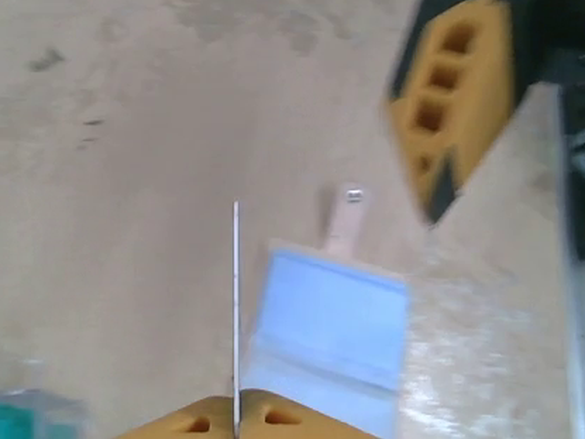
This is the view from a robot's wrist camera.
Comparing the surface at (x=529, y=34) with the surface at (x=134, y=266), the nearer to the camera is the surface at (x=529, y=34).
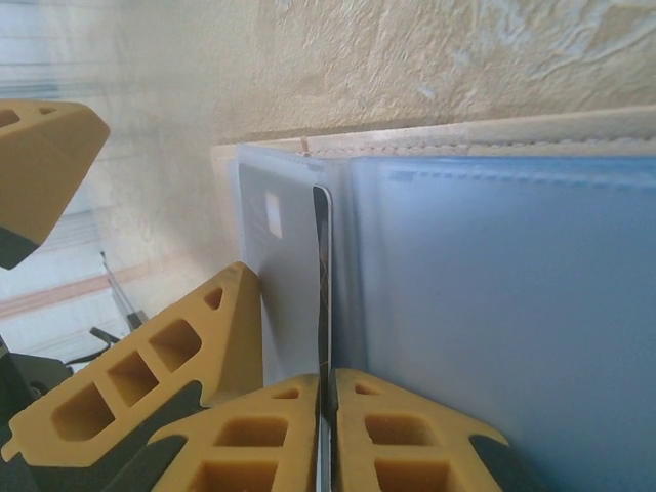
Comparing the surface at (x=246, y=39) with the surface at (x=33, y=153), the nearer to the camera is the surface at (x=246, y=39).
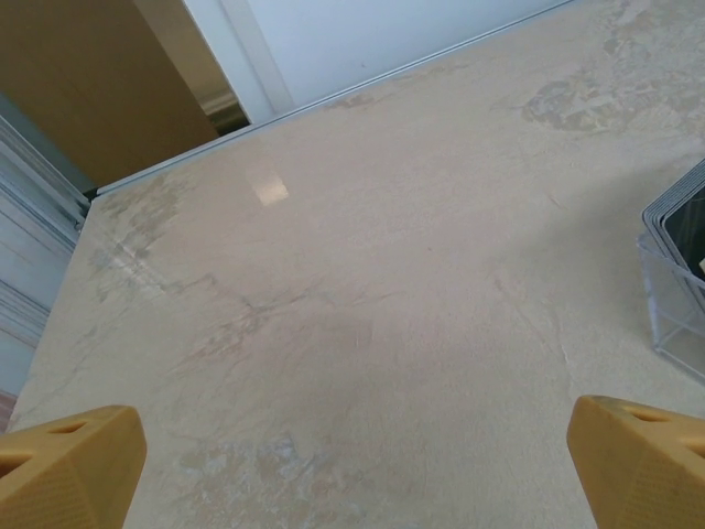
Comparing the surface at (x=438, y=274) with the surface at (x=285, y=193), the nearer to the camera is the surface at (x=438, y=274).
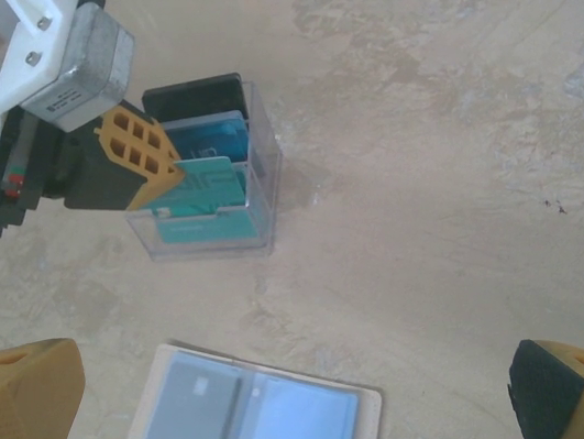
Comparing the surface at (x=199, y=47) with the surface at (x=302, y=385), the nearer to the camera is the surface at (x=302, y=385).
